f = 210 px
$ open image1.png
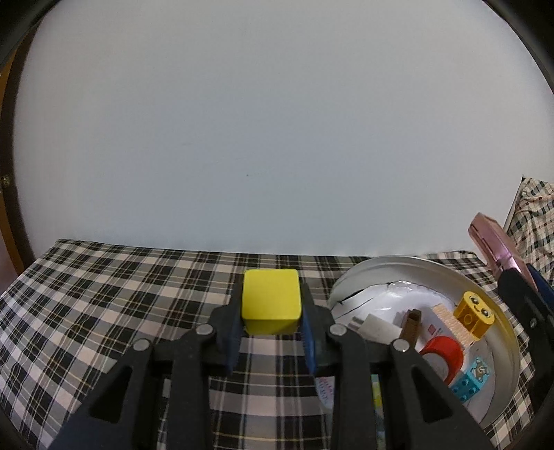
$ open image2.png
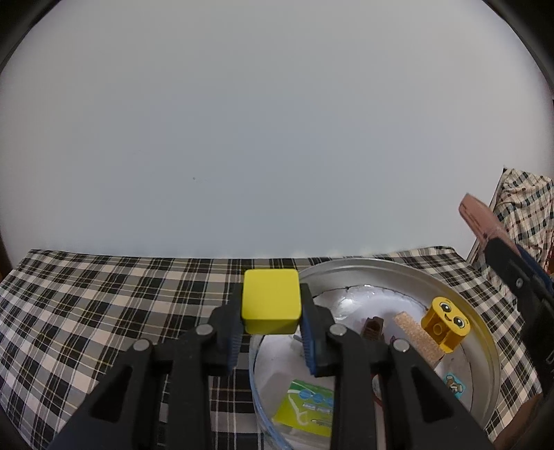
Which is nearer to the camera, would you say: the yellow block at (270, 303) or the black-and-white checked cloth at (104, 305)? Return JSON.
{"result": "yellow block"}

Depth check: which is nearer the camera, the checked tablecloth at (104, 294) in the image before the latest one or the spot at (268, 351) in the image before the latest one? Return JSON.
{"result": "spot at (268, 351) in the image before the latest one"}

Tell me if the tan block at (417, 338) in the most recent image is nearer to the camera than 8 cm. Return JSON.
{"result": false}

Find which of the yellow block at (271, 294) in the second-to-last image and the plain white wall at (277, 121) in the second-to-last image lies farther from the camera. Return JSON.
{"result": "plain white wall"}

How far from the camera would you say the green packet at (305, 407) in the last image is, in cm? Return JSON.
{"result_cm": 12.0}

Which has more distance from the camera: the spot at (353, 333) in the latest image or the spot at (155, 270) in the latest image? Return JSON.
{"result": "spot at (155, 270) in the latest image"}

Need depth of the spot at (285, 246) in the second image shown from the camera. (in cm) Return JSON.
{"result_cm": 36.9}

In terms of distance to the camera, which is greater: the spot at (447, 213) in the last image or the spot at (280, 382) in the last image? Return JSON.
{"result": "spot at (447, 213) in the last image"}

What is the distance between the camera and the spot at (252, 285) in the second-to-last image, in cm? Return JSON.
{"result_cm": 11.1}

